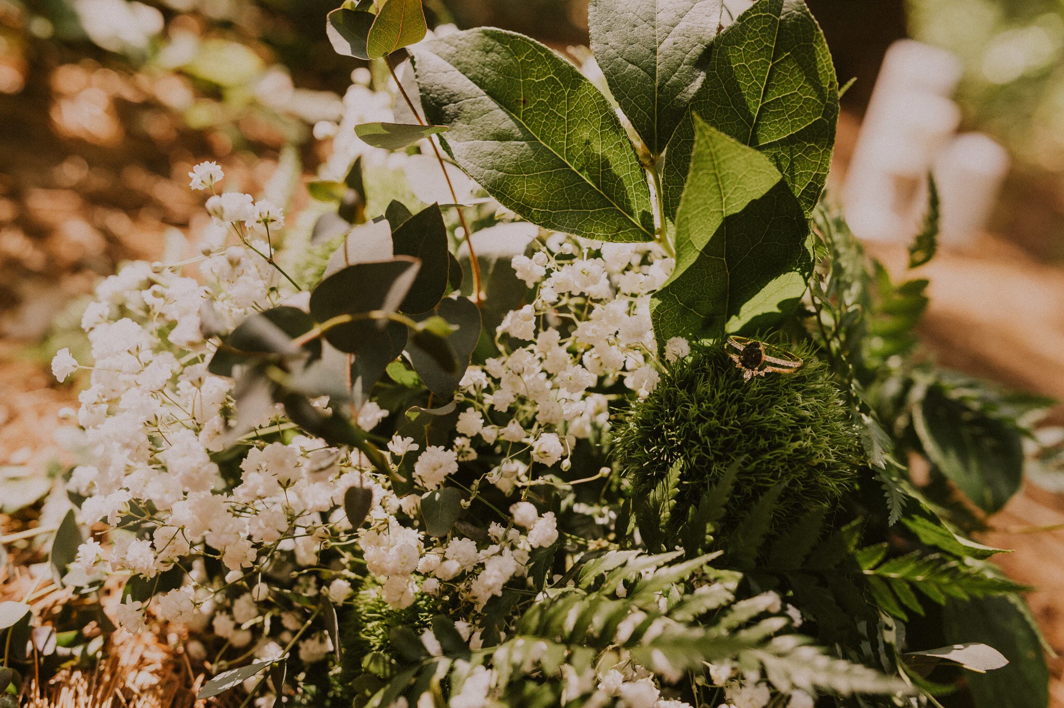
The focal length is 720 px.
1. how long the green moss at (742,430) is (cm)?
around 6.3 cm
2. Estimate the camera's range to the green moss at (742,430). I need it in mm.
around 186 mm
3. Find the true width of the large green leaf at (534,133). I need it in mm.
around 40 mm
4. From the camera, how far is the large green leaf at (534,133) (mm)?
around 194 mm
